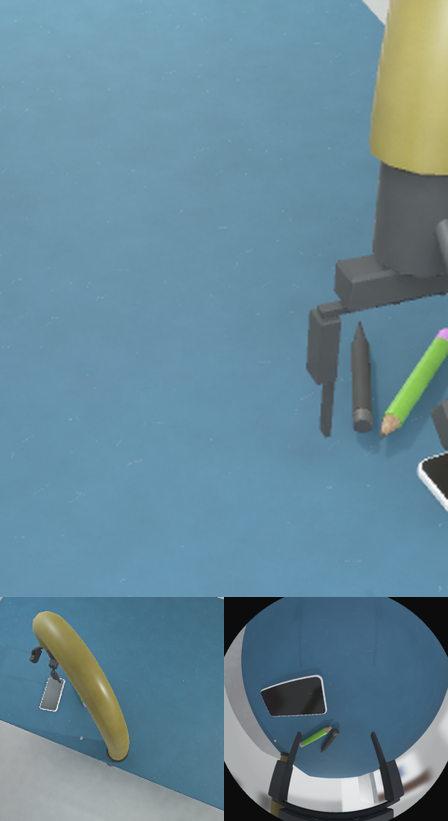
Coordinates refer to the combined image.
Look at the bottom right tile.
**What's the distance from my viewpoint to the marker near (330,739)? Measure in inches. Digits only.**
7.3

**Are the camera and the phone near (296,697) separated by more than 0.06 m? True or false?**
true

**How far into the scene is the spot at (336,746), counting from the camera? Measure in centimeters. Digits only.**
23.2

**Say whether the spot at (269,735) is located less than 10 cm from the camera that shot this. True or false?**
false

